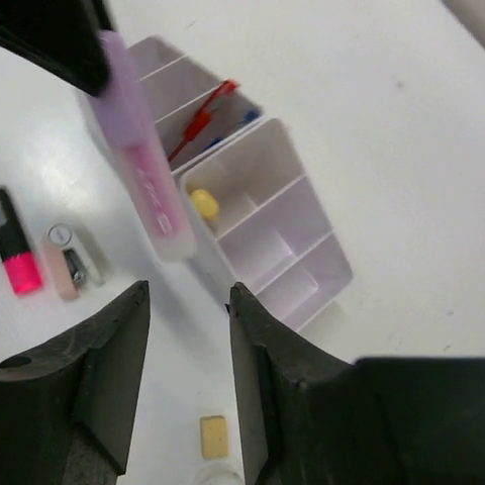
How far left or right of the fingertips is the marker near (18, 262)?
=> left: 0.163 m
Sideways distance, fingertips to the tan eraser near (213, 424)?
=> right: 0.015 m
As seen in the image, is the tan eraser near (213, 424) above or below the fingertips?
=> below
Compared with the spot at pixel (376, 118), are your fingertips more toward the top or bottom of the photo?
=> bottom
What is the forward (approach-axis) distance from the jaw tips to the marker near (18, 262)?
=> 0.133 m
